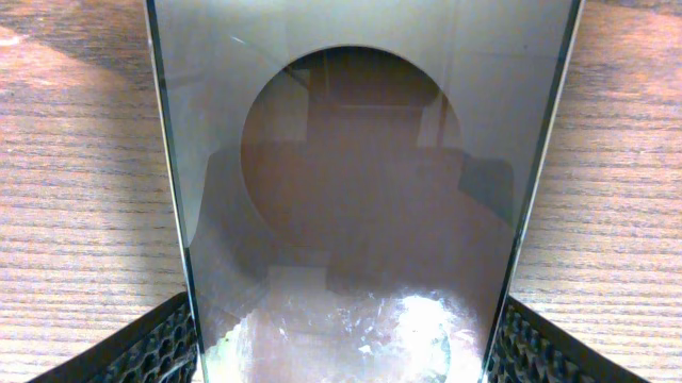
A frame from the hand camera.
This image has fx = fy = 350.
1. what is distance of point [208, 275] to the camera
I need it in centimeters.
8.9cm
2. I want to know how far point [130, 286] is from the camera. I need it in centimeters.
9.5cm
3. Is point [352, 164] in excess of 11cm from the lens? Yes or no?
no
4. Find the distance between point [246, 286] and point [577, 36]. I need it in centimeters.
9.5cm
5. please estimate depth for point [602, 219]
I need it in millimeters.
86mm
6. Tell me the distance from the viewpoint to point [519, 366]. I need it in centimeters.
8.3cm
